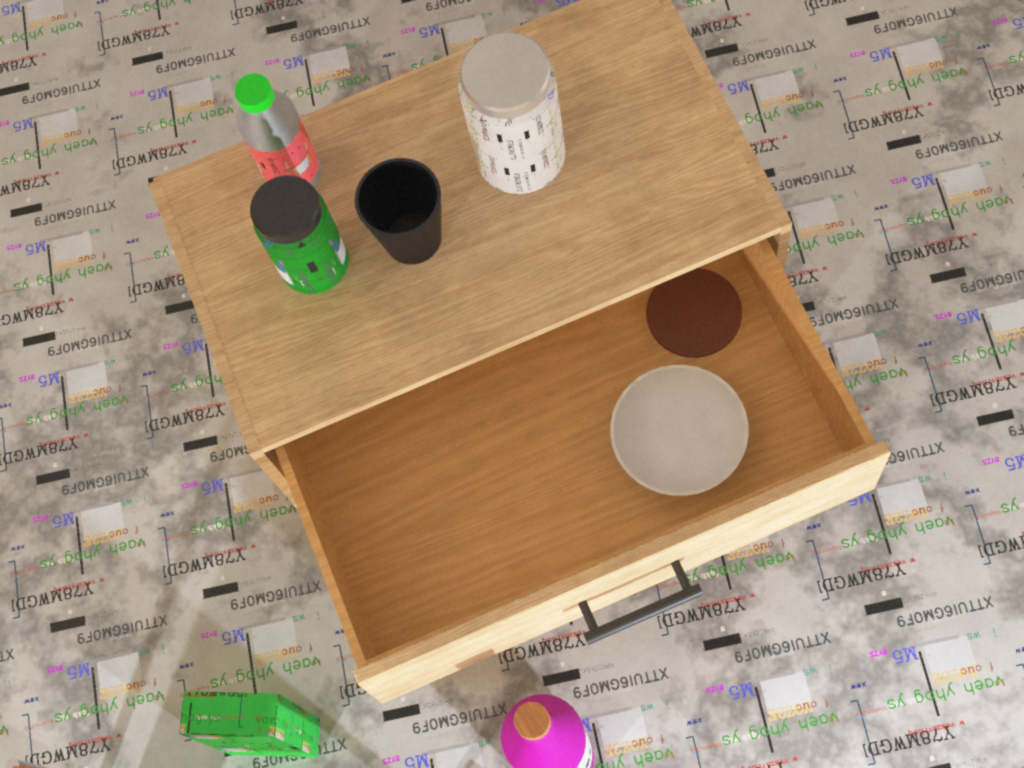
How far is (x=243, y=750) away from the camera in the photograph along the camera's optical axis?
5.080ft

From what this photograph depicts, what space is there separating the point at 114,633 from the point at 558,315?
667 millimetres

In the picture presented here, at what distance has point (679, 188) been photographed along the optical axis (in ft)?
4.390

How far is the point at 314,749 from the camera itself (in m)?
1.575

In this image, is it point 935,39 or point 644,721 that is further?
point 935,39

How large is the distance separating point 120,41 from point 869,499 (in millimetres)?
1063

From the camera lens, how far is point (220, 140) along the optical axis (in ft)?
6.057

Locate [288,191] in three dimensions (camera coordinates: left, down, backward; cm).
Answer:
(18.1, -15.6, -124.2)

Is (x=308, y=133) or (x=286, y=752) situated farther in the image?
(x=286, y=752)

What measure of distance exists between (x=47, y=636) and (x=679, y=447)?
742 millimetres

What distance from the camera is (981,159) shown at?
1.741 m

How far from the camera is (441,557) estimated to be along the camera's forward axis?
1375mm

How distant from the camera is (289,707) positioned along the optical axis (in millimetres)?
1472

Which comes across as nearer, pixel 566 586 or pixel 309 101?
pixel 566 586

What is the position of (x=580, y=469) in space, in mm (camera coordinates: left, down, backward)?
(-62, 77, -1389)

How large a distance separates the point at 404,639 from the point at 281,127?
0.456 metres

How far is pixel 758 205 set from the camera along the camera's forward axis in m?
1.325
